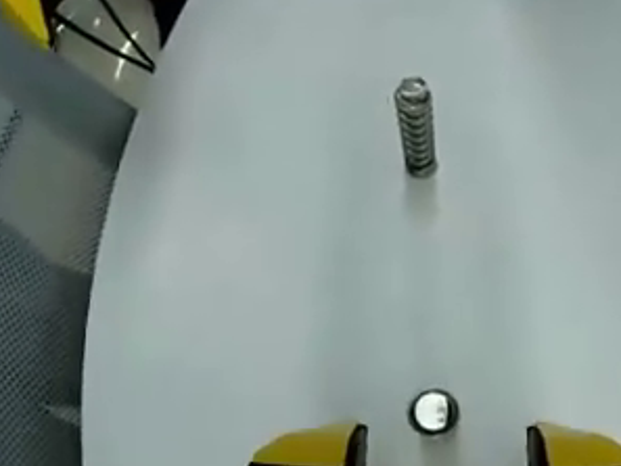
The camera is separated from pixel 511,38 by 9.7 in.
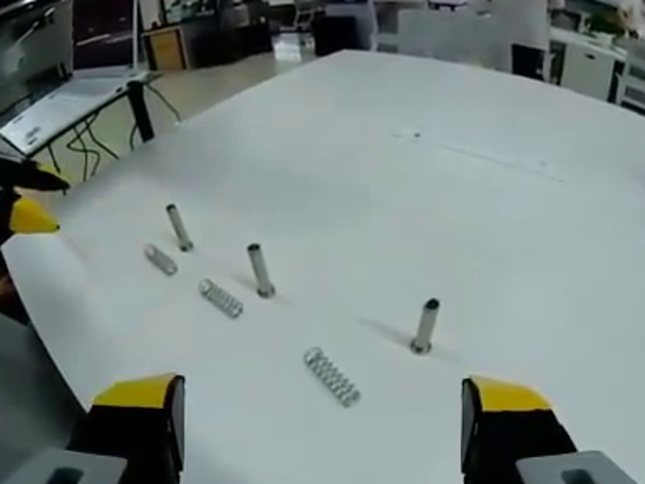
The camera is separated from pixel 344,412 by 9.4 in.
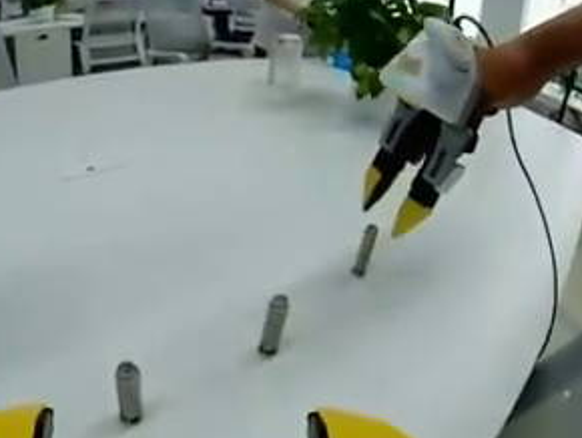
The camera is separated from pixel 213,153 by 26.5 in.
